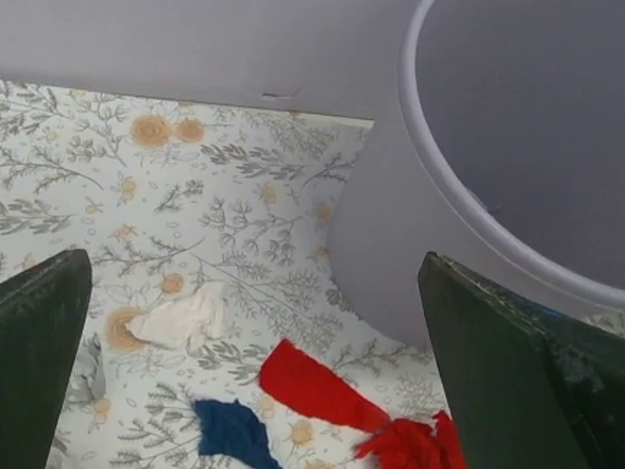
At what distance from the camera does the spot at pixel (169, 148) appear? about 22.2 in
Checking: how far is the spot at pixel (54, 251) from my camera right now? about 19.7 in
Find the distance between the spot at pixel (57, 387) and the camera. about 5.0 in
